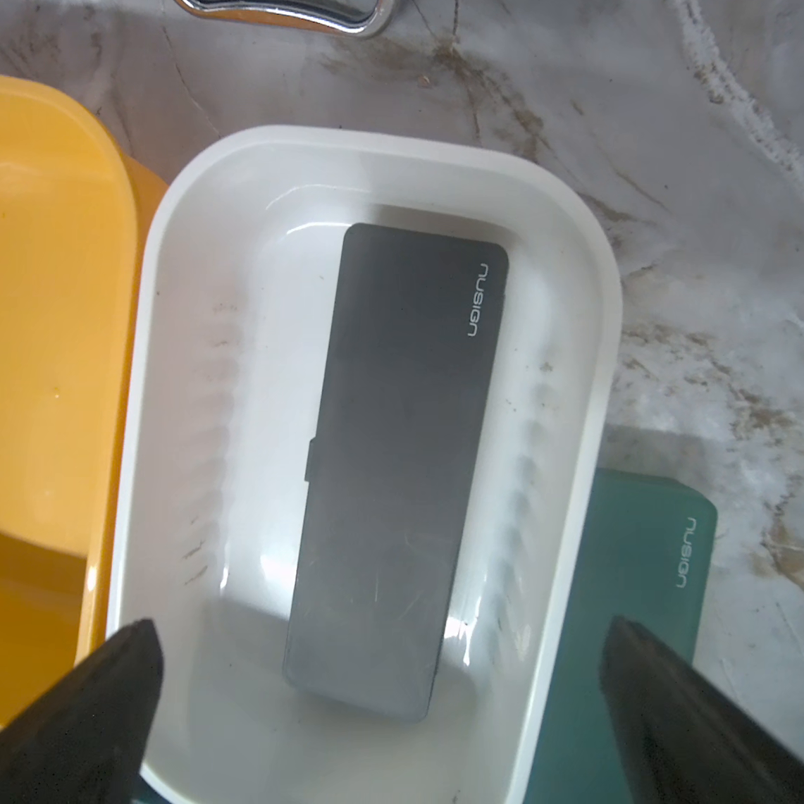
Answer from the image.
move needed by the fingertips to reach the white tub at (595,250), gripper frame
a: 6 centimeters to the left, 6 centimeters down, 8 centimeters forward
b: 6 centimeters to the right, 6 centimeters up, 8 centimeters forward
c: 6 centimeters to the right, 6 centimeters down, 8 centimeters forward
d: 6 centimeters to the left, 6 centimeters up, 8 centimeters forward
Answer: b
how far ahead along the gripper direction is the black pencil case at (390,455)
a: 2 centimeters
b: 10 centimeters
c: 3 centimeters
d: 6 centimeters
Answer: b
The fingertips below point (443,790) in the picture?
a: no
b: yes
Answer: a
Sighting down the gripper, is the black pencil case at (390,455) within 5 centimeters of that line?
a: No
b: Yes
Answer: b
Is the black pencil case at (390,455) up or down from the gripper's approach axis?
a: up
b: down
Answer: b
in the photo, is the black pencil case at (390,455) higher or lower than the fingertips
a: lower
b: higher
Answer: b
